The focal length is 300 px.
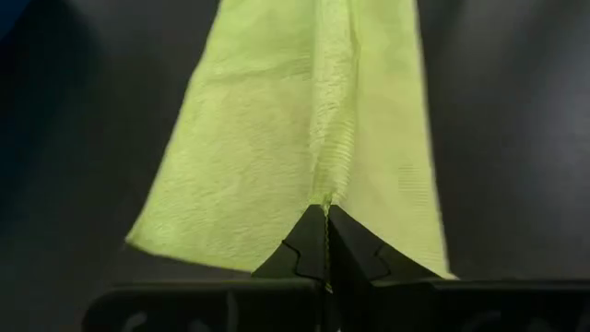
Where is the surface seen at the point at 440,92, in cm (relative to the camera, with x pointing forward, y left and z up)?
(21.9, -10.6, 5.6)

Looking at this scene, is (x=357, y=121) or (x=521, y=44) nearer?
(x=357, y=121)

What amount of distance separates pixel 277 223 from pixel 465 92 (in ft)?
0.559

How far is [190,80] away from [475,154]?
0.207 metres

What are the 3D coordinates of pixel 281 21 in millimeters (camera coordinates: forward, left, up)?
(235, 12, 116)

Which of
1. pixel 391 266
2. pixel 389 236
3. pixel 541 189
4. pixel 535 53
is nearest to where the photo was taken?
pixel 391 266

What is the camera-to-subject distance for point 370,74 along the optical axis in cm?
21.3

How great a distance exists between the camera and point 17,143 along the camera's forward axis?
19.2cm

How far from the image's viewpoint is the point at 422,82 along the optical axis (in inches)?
8.63

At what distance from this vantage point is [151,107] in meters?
0.208

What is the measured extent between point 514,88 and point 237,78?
0.210 meters

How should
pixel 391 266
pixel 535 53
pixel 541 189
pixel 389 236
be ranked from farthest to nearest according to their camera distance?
pixel 535 53
pixel 541 189
pixel 389 236
pixel 391 266

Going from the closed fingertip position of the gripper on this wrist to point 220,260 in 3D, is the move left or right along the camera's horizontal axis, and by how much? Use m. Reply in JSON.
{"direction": "left", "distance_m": 0.052}

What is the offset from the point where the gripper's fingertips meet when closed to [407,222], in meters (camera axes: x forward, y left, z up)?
(0.061, -0.053, -0.012)

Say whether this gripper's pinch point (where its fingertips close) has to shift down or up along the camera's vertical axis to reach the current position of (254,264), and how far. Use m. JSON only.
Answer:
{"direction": "down", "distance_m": 0.033}

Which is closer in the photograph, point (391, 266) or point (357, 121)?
point (391, 266)

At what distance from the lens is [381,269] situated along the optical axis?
0.062 meters

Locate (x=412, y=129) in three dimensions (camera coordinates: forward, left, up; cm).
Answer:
(19.8, -7.7, 2.6)

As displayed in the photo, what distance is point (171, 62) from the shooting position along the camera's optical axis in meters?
0.227

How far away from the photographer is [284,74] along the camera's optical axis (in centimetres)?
21.3

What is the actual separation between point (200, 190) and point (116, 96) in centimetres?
10.1

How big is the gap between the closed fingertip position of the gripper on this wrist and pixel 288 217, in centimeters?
6.4

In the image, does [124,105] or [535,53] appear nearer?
[124,105]

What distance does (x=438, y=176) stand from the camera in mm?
189

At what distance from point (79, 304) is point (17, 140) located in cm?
12.0

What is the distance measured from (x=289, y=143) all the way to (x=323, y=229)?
0.364 ft

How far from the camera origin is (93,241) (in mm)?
167
